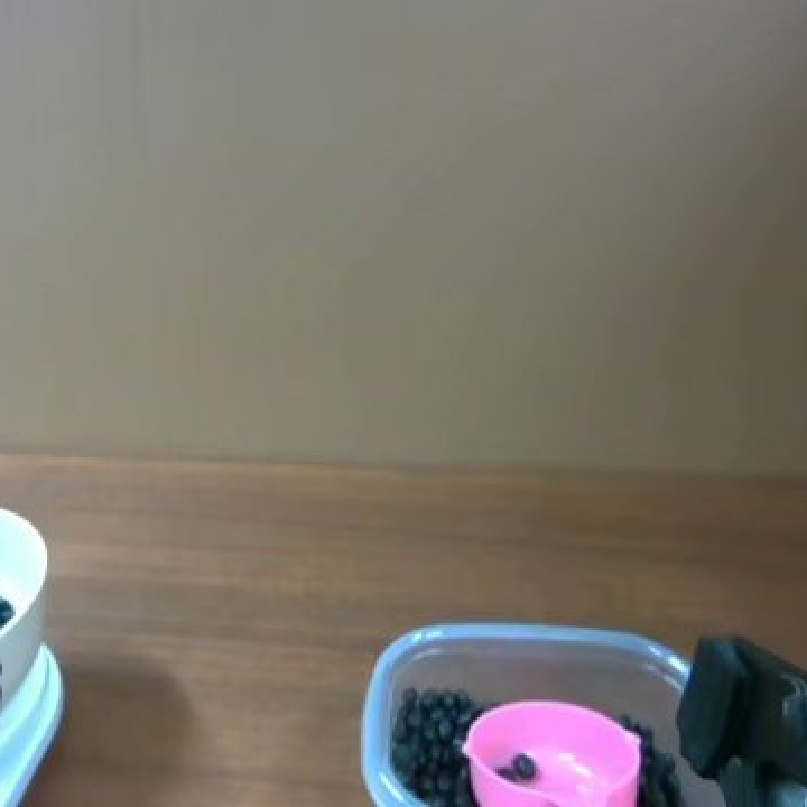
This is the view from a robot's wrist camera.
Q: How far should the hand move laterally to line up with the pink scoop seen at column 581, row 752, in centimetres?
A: 10.7 cm to the right
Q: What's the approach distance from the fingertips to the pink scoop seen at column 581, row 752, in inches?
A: 6.7 in
